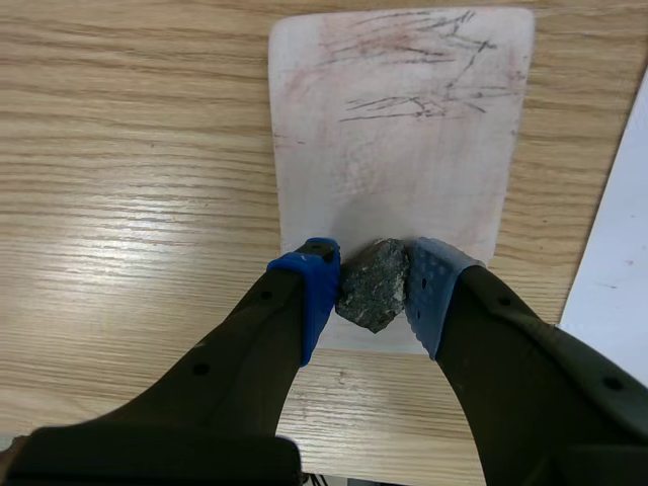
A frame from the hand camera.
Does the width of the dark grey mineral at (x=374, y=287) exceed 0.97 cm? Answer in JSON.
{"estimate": true}
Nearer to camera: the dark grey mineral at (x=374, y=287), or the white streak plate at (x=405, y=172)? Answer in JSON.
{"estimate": "white streak plate"}
